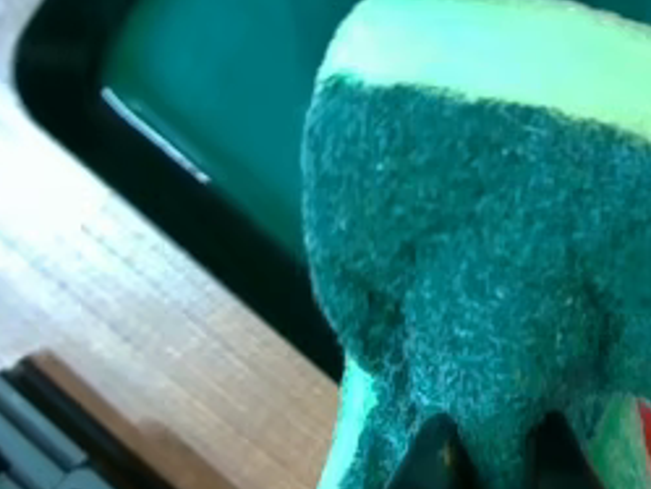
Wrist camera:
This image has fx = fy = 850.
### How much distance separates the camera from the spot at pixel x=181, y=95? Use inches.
Roughly 13.4 inches

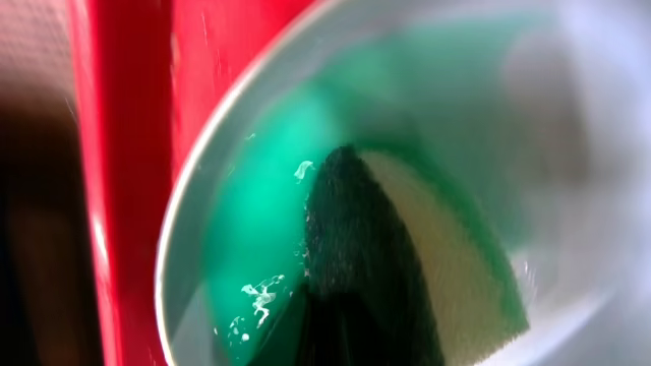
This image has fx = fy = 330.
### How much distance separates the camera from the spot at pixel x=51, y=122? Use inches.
Roughly 3.1 inches

